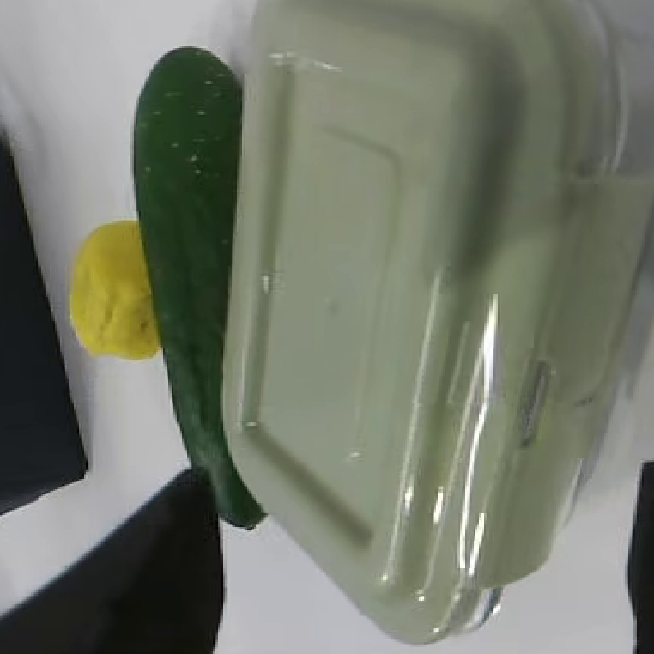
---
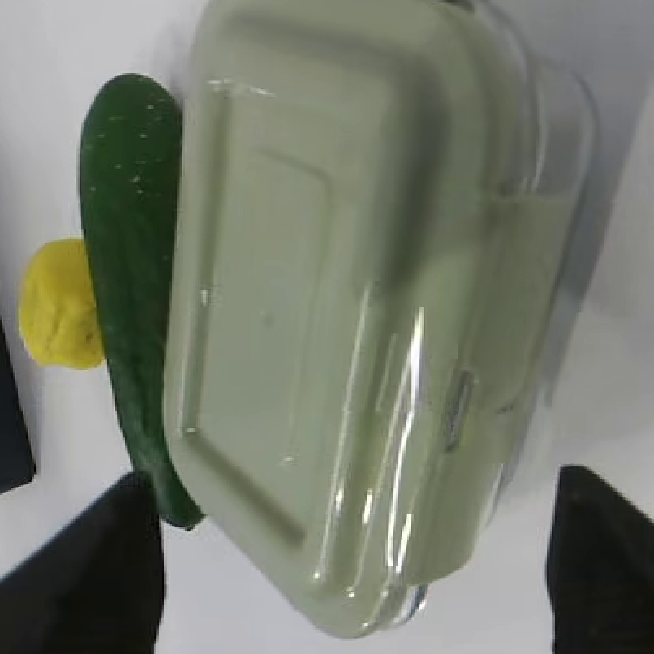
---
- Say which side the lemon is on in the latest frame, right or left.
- left
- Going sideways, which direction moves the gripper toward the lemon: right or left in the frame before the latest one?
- left
